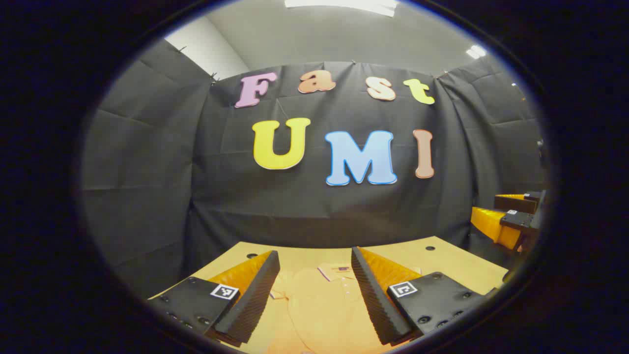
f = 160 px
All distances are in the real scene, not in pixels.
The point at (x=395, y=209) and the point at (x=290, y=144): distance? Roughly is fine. About 68 cm
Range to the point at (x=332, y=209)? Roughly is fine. About 76 cm
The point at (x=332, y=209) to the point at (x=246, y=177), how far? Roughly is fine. About 51 cm
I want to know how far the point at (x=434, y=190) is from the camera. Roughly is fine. About 68 cm
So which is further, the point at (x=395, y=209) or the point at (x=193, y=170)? The point at (x=193, y=170)
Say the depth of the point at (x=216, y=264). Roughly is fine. About 50 cm
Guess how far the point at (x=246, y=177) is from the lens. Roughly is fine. About 82 cm
